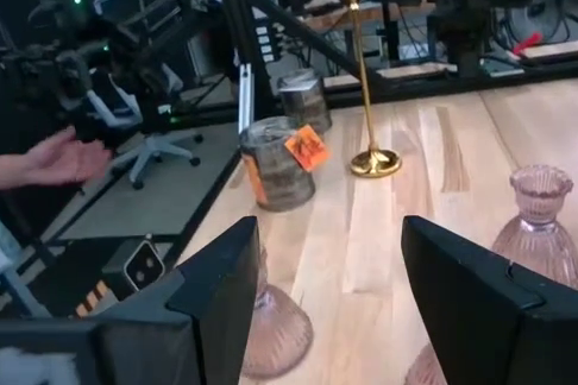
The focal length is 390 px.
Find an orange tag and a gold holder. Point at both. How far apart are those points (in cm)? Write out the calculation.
Orange tag: at (306, 145), depth: about 43.7 cm
Gold holder: at (377, 162), depth: about 49.7 cm
Difference across the image: about 9.4 cm
Depth difference = 49.7 - 43.7 = 6.0 cm
Distance = sqrt(difference across the image^2 + depth difference^2) = sqrt(9.4^2 + 6.0^2) = 11.2 cm
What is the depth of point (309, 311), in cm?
32.8
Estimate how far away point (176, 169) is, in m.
2.680
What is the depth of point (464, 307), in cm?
7.6
